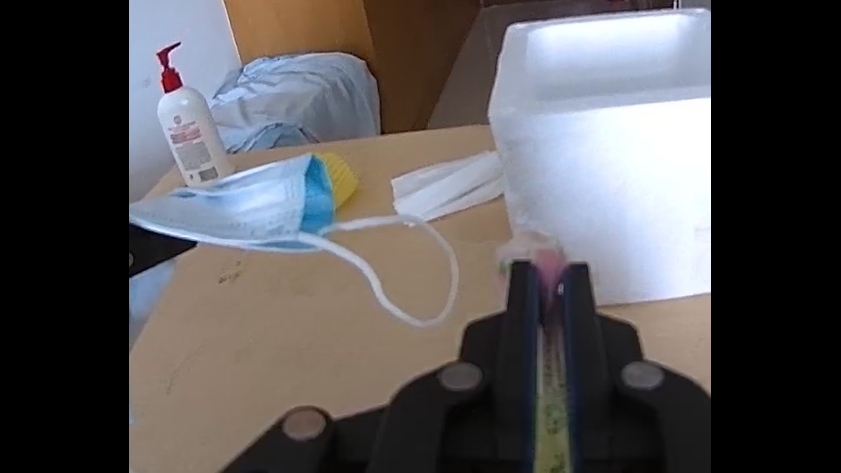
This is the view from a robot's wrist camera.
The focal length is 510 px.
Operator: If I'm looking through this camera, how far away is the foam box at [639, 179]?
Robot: It's about 26.9 centimetres away.
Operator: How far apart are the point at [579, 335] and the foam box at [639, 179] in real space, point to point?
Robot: Looks like 21.3 centimetres.
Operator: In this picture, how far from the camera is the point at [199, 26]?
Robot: Somewhere near 159.7 centimetres.
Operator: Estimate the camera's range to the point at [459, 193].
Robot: I'd estimate 48.5 centimetres.
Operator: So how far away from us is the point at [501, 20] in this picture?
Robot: Roughly 339.7 centimetres.
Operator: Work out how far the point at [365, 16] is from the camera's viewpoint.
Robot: 164.0 centimetres from the camera.
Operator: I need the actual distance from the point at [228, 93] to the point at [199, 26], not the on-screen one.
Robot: Straight line: 26.7 centimetres.
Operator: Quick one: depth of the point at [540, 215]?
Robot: The point at [540, 215] sits about 30.1 centimetres away.
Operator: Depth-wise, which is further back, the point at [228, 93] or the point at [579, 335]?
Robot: The more distant is the point at [228, 93].
